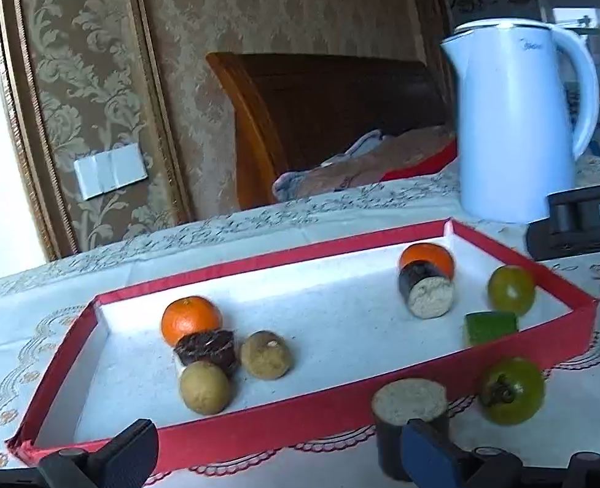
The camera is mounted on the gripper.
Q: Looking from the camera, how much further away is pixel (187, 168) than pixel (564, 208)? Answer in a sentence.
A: Taking pixel (564, 208) as the reference, pixel (187, 168) is farther away by 1085 millimetres.
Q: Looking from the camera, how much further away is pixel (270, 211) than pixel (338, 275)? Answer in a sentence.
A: Taking pixel (338, 275) as the reference, pixel (270, 211) is farther away by 285 millimetres.
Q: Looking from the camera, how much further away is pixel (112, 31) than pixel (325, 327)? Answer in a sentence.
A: Taking pixel (325, 327) as the reference, pixel (112, 31) is farther away by 642 millimetres.
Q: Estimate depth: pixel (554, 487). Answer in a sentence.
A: In this image, the depth of pixel (554, 487) is roughly 77 millimetres.
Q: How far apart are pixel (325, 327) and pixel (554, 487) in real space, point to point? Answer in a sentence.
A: The segment joining pixel (325, 327) and pixel (554, 487) has a length of 236 millimetres.
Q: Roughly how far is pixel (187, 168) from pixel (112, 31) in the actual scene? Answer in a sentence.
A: From pixel (187, 168) to pixel (112, 31) it is 436 millimetres.
